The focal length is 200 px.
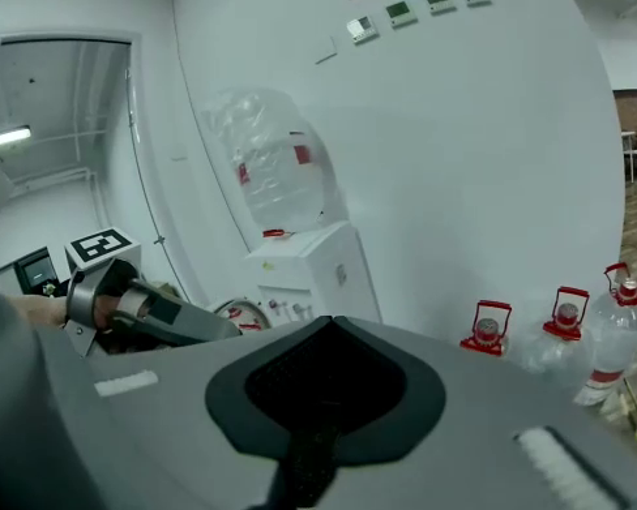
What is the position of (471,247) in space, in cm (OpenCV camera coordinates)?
(48.6, -1.2, 52.4)

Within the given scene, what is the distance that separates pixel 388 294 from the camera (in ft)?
2.467

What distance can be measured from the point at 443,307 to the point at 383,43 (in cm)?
93.1

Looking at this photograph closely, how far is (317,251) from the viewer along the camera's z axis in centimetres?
50.5

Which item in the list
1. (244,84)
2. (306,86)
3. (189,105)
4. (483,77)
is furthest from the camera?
(189,105)

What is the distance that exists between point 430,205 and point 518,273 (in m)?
0.395

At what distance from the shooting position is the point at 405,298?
724 mm

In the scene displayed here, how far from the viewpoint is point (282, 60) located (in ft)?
1.732

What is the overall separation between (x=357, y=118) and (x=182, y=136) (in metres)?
1.034

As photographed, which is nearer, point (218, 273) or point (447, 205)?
point (447, 205)

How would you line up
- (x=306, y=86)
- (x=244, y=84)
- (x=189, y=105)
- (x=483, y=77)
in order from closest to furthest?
(x=483, y=77)
(x=306, y=86)
(x=244, y=84)
(x=189, y=105)

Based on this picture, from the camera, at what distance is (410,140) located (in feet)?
1.569

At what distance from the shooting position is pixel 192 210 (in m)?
1.028

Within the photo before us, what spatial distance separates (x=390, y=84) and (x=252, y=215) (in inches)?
22.73

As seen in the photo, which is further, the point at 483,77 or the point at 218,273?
the point at 218,273

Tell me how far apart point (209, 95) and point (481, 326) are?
56.73 inches

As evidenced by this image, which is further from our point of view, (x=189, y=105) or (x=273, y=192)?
(x=189, y=105)

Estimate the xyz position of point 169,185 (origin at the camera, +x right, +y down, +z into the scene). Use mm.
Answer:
(-837, -353, 925)

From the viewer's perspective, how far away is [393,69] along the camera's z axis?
0.400 metres

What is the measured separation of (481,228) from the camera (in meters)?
0.487

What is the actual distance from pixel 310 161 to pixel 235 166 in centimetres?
22.1

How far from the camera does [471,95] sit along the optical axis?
33.7 cm

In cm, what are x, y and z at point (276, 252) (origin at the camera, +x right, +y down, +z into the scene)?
(-11.7, -0.6, 54.5)
